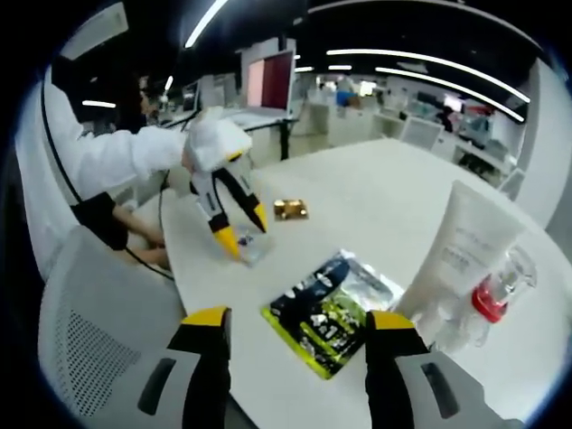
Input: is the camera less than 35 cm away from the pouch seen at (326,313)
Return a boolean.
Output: True
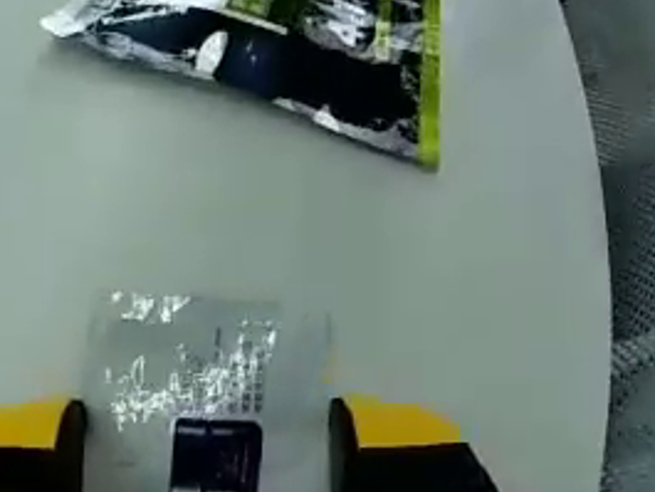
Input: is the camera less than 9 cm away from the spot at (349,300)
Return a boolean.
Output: False
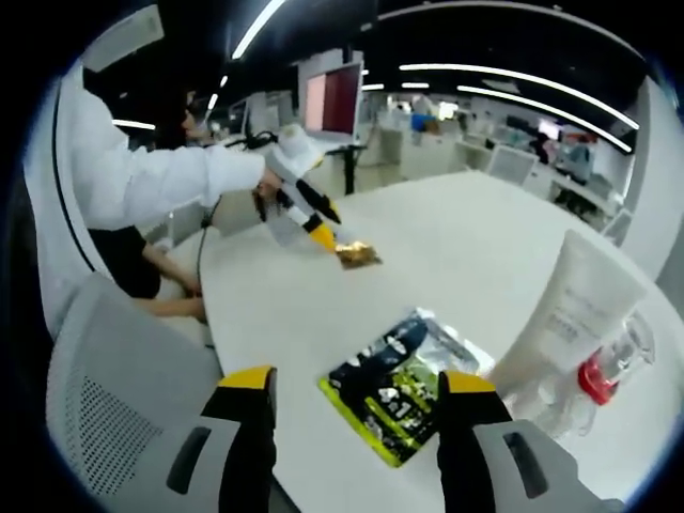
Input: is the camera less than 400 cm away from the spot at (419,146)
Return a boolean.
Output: True
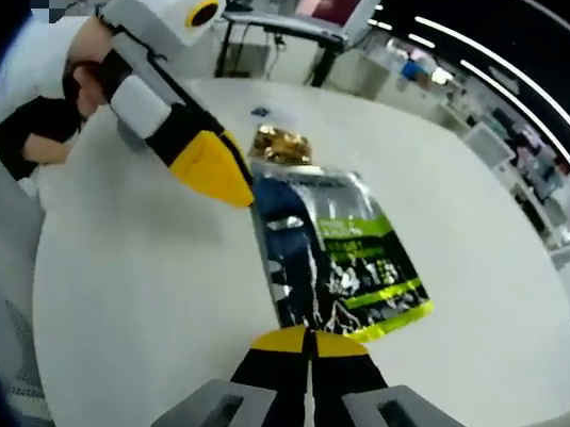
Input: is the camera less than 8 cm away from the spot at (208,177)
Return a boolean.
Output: False
